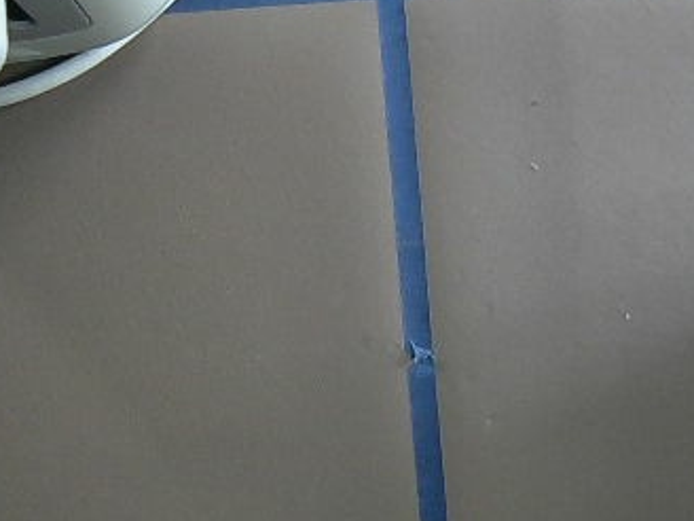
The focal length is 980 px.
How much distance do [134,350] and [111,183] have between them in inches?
2.36

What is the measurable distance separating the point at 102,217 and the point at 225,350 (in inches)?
2.53

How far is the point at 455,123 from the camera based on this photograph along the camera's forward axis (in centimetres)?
35.8

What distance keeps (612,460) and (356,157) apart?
14.4 cm

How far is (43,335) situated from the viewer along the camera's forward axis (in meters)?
0.35

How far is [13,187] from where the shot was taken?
0.35 meters

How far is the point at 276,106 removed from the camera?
1.166ft

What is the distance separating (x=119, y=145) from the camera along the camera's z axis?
0.35 metres

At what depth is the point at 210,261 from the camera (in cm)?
35.3

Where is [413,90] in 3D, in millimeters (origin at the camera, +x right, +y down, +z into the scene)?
(24, -61, 358)

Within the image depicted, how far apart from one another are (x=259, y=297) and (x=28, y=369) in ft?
0.28

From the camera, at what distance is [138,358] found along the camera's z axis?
1.149ft

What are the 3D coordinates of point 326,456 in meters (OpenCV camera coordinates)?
(-0.007, 0.071, 0.352)

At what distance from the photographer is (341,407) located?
35.3cm

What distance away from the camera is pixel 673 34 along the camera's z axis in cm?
36.3

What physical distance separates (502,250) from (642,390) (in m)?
0.07

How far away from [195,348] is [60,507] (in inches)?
2.92

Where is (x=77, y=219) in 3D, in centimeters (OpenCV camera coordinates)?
(-9.6, -1.5, 35.1)
